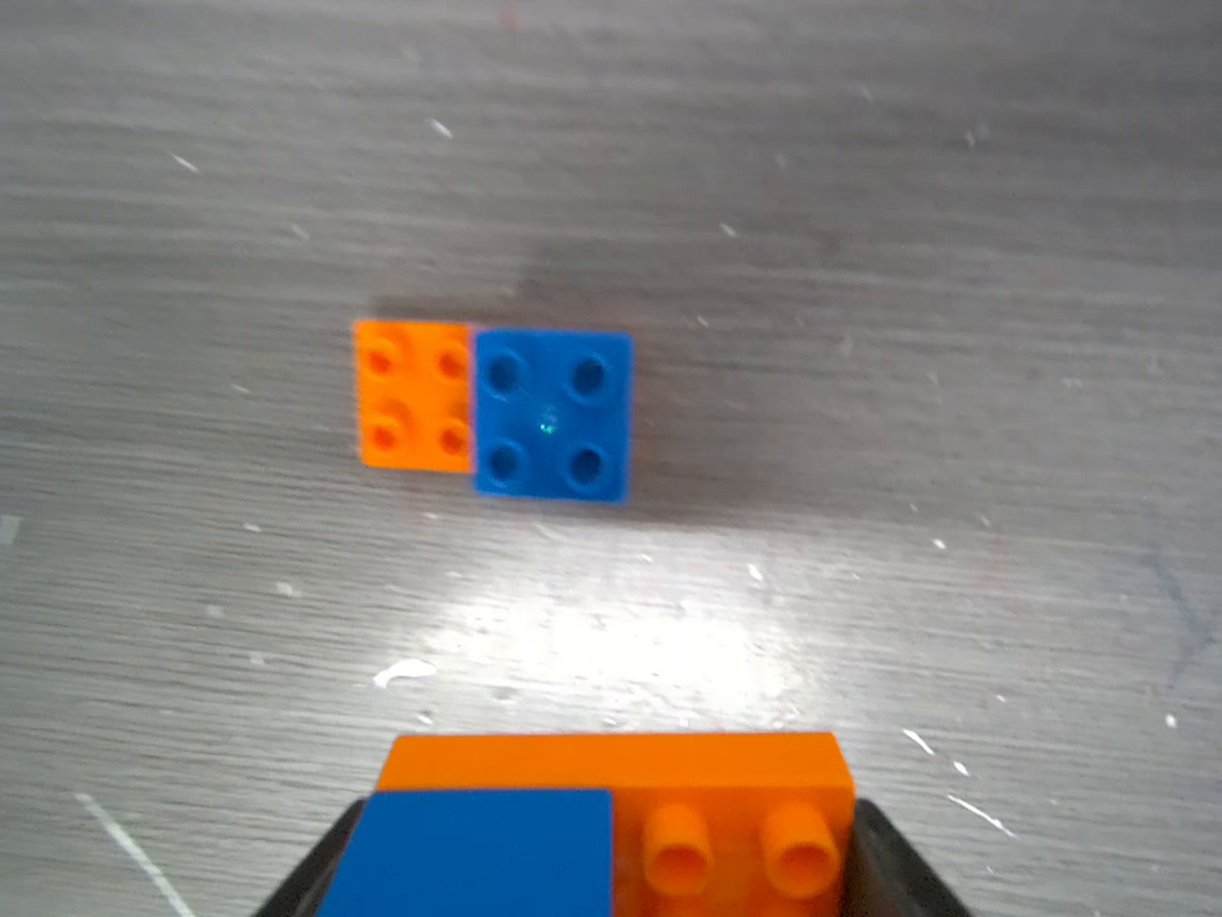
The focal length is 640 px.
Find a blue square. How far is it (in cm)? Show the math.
Position in the image: (555, 414)
Endpoints: (473, 413), (631, 418)
Span in pixels = √((631 − 473)² + (418 − 413)²) = 158 px
Real span ≈ 3.1 cm
Distance from the camera = focal length × real span ÷ span in pixels = 640 × 3.1 ÷ 158 = 12.6 cm
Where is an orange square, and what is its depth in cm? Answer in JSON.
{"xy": [414, 395], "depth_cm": 14.1}
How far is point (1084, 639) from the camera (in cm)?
15.4
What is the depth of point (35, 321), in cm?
15.8
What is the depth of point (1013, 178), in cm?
13.5
